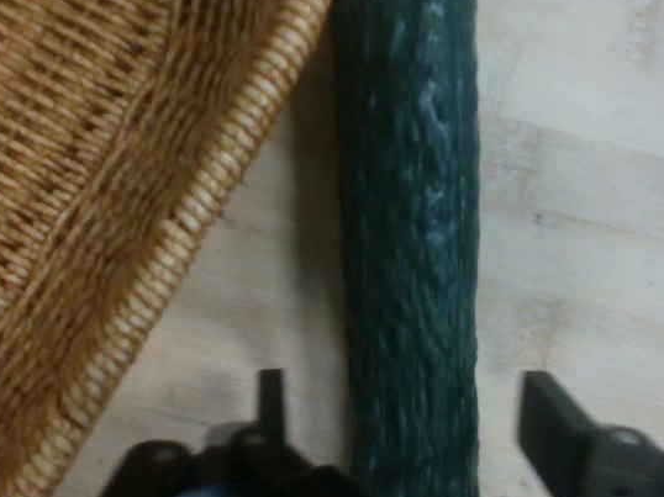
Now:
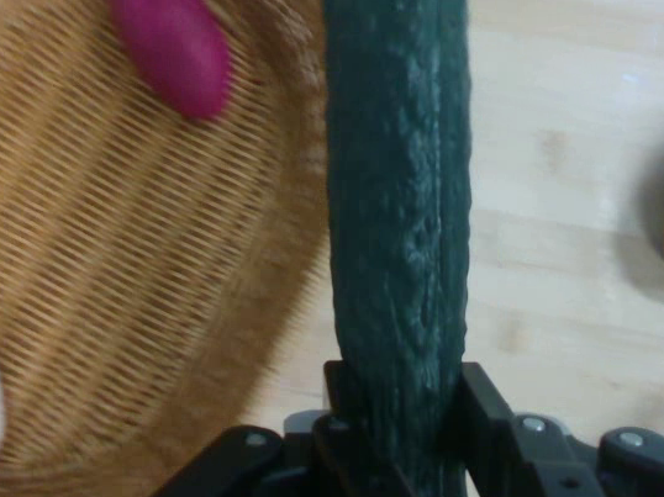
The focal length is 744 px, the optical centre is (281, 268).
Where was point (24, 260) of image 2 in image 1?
out of view
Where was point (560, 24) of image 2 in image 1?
out of view
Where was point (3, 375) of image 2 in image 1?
out of view
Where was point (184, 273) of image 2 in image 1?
out of view
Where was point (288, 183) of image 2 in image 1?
[178, 50]
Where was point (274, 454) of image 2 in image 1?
on the gripper
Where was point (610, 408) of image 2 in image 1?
out of view
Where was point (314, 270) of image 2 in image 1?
[177, 215]
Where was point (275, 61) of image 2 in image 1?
out of view
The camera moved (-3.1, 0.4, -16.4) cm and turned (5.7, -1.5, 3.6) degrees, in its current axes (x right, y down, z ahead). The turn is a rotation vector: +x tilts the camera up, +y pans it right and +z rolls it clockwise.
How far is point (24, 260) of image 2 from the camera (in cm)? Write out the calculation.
Match in image 1: out of view, so can't triangulate
Estimated depth ≈ 38.7 cm
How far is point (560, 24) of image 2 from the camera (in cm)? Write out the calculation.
Match in image 1: out of view, so can't triangulate
Estimated depth ≈ 39.7 cm
